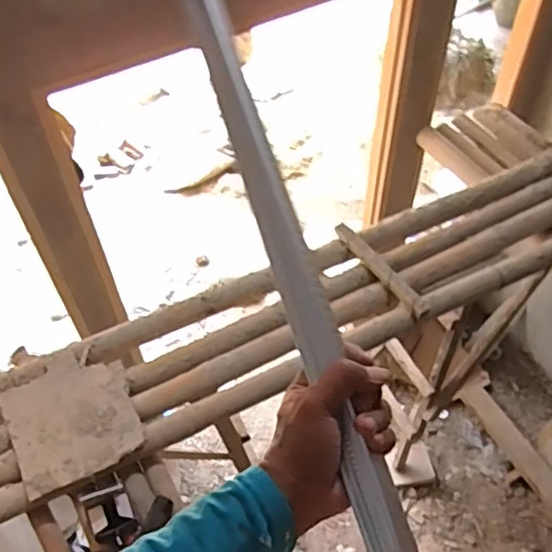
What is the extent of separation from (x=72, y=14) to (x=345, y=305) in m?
1.163

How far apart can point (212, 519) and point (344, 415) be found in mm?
127

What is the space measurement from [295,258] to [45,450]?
4.394 feet

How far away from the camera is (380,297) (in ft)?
6.451

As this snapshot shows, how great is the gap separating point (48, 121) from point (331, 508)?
180.8cm

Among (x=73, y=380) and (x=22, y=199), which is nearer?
(x=73, y=380)

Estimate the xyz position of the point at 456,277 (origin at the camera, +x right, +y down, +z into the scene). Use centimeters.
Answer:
(57.2, 1.4, 198.1)

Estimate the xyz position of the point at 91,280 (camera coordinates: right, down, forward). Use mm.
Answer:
(-686, 20, 2226)

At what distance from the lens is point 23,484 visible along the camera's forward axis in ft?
4.952

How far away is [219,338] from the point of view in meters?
1.851

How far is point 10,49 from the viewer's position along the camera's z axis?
1.735 meters

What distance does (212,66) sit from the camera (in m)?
0.596

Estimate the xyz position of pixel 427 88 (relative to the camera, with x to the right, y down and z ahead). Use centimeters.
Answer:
(61.2, -75.2, 264.9)

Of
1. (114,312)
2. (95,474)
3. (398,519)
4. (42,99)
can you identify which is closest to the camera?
(398,519)

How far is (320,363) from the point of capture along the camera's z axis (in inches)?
19.16

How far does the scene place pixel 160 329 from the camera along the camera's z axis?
1904 millimetres

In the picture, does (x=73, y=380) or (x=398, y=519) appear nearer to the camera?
(x=398, y=519)

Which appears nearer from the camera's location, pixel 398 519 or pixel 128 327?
pixel 398 519

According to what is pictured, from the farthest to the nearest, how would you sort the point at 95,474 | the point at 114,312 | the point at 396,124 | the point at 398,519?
the point at 396,124
the point at 114,312
the point at 95,474
the point at 398,519

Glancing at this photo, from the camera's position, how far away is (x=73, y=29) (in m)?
1.804

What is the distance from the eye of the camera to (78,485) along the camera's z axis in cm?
152.0

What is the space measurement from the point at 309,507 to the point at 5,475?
1414 millimetres

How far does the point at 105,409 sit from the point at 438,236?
48.80 inches
